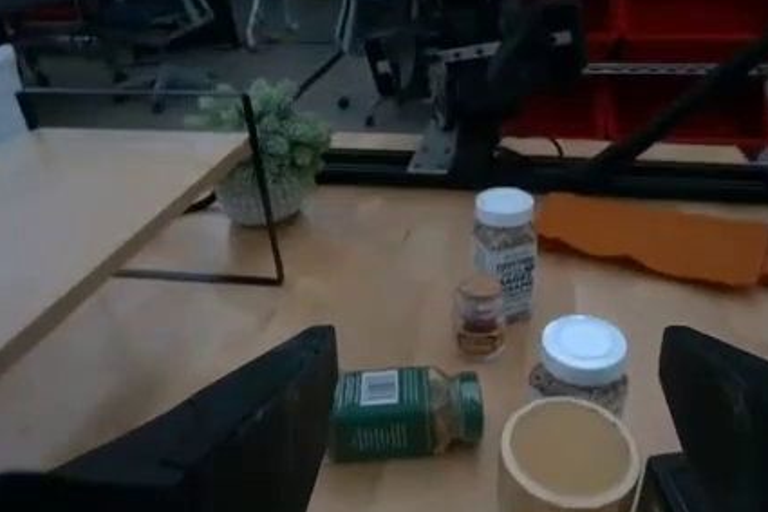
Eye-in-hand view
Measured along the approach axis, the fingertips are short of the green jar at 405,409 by 206 mm.
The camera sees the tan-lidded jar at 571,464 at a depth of 243 mm.
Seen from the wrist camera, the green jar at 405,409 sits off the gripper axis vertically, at 155 mm down.
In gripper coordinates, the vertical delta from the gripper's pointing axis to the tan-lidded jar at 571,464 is 110 mm down.
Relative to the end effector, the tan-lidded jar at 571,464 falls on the right.
